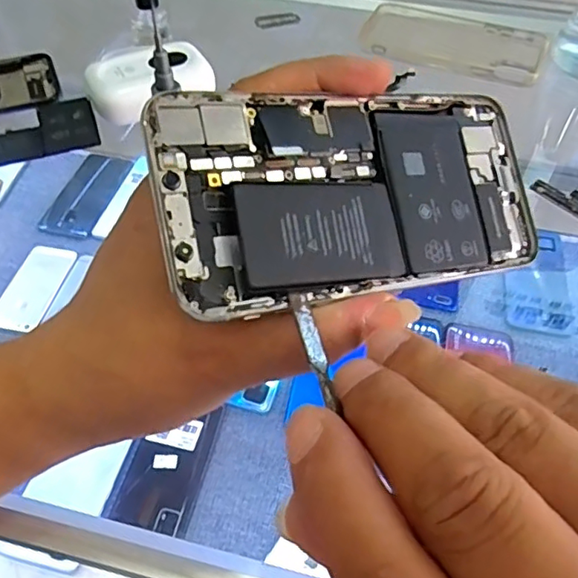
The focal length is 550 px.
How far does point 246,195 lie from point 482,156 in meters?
0.102

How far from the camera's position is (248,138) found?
0.571 ft

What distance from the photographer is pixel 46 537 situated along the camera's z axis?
0.238 meters

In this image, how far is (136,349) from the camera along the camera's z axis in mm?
176

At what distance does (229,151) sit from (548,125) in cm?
42.9

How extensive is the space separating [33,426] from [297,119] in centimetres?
13.7

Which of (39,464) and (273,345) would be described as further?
(39,464)

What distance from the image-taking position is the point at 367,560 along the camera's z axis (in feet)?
0.369

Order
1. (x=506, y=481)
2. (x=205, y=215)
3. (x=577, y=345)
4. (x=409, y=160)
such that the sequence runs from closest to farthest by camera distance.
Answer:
(x=506, y=481), (x=205, y=215), (x=409, y=160), (x=577, y=345)

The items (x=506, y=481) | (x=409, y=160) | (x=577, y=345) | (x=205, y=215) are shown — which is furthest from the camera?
(x=577, y=345)

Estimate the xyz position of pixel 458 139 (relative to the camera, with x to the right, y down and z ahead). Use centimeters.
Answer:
(6.4, -5.7, 21.0)

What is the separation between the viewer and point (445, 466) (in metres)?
0.115

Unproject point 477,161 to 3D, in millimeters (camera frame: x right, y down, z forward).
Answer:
(72, -49, 213)

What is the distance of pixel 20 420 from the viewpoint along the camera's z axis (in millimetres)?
188

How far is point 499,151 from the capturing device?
0.715 ft

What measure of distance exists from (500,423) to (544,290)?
1.943 ft

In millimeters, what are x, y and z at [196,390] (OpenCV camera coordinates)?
(-30, 32, 177)

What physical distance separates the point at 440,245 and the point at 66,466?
42.8 centimetres

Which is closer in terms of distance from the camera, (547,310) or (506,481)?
(506,481)

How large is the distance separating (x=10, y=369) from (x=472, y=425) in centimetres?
15.1

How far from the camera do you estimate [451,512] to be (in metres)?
0.110

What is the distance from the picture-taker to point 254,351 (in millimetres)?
170

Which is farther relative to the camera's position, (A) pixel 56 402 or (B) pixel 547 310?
(B) pixel 547 310
